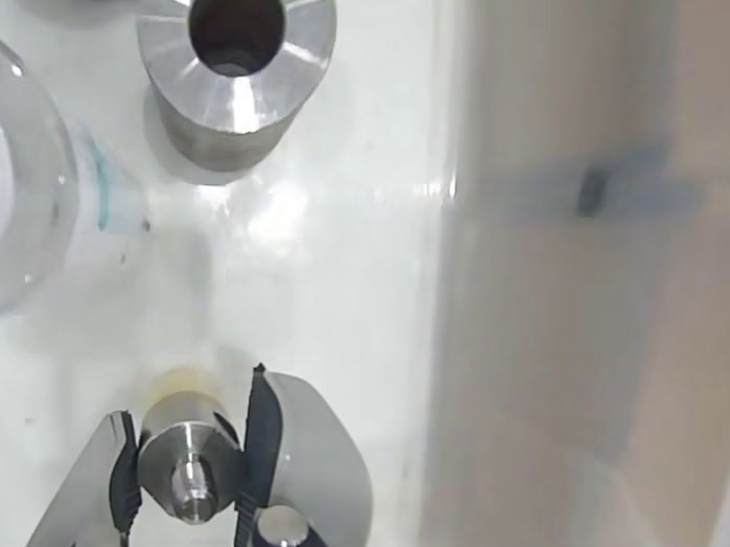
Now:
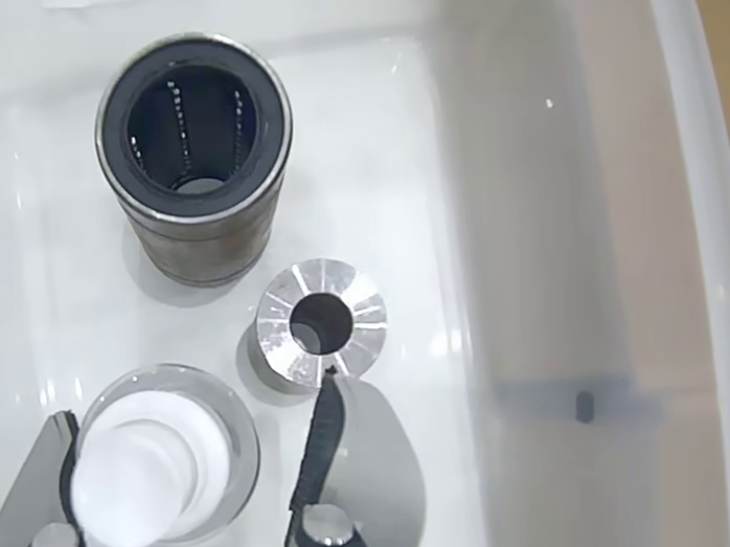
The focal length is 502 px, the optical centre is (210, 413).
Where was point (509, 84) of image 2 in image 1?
out of view
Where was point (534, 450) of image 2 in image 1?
[510, 263]
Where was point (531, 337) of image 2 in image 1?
[539, 99]
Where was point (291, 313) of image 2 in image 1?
[191, 5]
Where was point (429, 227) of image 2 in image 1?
out of view
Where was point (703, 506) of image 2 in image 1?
[729, 330]
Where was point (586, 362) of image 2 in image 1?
[607, 125]
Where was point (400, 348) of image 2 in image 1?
[364, 118]
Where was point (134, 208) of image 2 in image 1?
out of view
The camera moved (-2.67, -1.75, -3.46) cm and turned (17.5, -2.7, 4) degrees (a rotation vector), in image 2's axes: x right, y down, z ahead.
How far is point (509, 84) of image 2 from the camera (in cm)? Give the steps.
Match in image 1: out of view, so can't triangulate
Depth by eye ≈ 15.0 cm
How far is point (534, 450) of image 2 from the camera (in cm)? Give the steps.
Match in image 1: (510, 263)
Lens distortion: too large to triangulate
Depth by eye ≈ 16.3 cm
